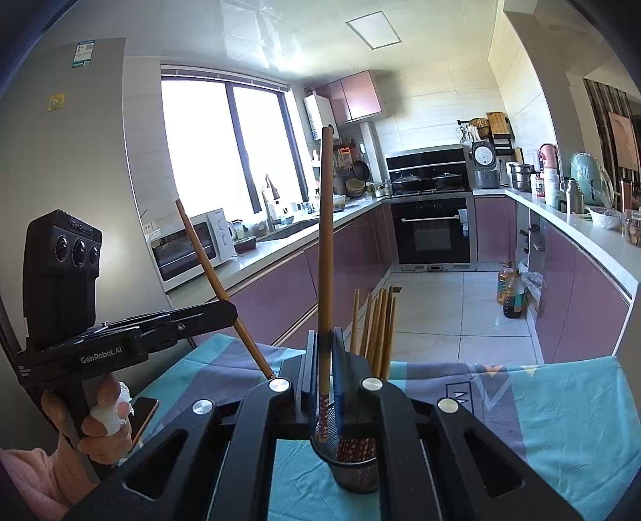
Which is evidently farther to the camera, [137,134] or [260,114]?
[260,114]

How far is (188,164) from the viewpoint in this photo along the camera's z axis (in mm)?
1275

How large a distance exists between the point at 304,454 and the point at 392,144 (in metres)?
2.862

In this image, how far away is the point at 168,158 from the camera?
106.6 centimetres

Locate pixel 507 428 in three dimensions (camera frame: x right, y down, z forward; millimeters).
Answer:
(230, 186, 197)

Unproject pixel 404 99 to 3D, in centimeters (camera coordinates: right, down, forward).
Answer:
(89.7, -196.6, 207.3)

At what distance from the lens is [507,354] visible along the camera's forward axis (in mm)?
1062

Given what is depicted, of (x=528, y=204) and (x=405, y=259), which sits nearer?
(x=528, y=204)

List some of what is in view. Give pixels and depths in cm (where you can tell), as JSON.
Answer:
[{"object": "slanted chopstick", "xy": [216, 281]}, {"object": "upright chopstick", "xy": [325, 241]}, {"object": "mesh cup", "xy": [353, 469]}, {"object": "phone", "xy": [144, 409], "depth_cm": 35.2}]

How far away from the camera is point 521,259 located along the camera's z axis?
143.9 cm

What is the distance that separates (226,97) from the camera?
57.10 inches

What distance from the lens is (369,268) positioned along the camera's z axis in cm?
201.7

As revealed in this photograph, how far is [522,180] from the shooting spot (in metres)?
1.291

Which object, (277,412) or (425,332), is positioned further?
(425,332)

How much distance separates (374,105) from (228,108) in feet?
4.820

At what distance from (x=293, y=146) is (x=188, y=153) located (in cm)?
120.0

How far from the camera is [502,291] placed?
142.9 centimetres

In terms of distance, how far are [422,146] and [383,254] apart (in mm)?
1304
